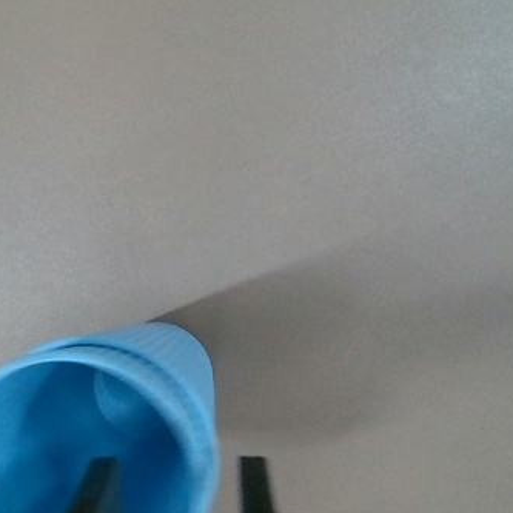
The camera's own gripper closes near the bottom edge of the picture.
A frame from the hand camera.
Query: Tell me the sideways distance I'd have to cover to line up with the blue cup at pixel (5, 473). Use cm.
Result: 6cm to the left.
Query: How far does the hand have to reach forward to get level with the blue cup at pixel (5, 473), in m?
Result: Looks like 0.03m.
